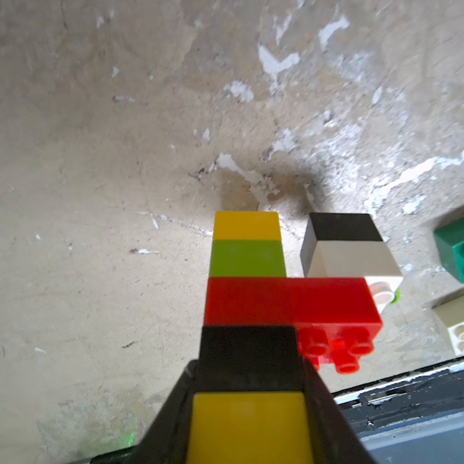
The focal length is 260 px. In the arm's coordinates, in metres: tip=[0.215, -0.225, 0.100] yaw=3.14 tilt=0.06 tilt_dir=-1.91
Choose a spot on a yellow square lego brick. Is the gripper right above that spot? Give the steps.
Yellow square lego brick: at (248, 427)
Spot straight below the gripper: (249, 249)
Offset right in the image ~ -0.002 m
Offset up in the image ~ 0.011 m (measured parallel to the ground, though from here the point appears below the landing spot)
Image right, in the arm's axes = (cos(yaw), sin(yaw)) = (cos(3.14), sin(3.14)) = (-1.000, 0.002)
Image up, in the arm's axes = (-sin(yaw), cos(yaw)) = (-0.002, -1.000)
Move = offset right * image right + offset up * image up = -0.002 * (-1.000, 0.002) + 0.011 * (-0.002, -1.000) = (0.002, -0.011) m
New position = tip + move = (0.215, -0.225) + (0.002, -0.011) = (0.217, -0.236) m
Length of the move = sqrt(0.002**2 + (-0.011)**2) = 0.011 m
Lined up (within 0.02 m)? 0.011 < 0.02, so yes
